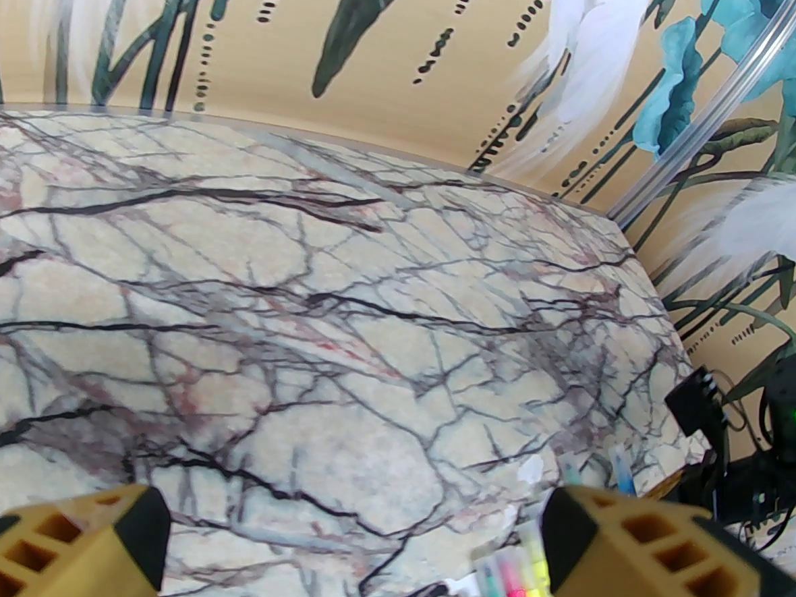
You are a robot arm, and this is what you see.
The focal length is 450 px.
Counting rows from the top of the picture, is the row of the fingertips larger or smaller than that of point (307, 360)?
larger
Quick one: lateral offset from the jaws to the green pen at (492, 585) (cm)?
right: 10.0 cm
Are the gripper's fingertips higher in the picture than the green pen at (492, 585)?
yes
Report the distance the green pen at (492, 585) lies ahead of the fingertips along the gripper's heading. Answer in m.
0.064 m
